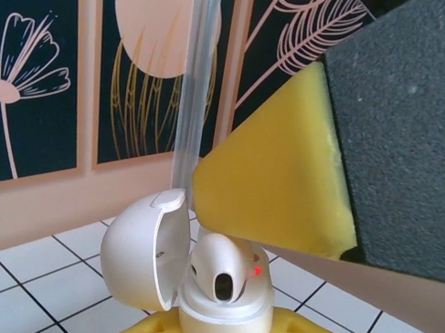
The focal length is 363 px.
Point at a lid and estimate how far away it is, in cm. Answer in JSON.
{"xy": [139, 255], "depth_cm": 6.9}
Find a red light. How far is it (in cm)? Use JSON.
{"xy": [256, 270], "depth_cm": 7.7}
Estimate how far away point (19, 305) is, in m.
0.47
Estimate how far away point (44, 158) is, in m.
0.59
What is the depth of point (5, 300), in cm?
47.6
